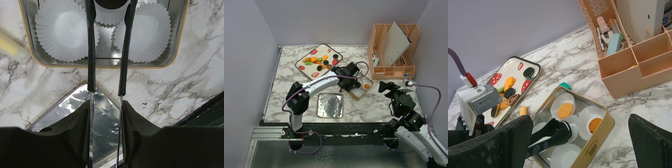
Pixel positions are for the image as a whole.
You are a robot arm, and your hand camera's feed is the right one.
Operator: Looking at the image, is the black cookie at pixel [566, 130] situated on the gripper's left or right?
Robot: Left.
Operator: Give the lateral move that would center the gripper on the tan cookie at pixel [565, 110]. In m, please.
Robot: Left by 0.047 m.
Operator: what sideways move puts the gripper in line with the yellow cylinder at pixel [523, 110], in m?
Robot: Left by 0.189 m.
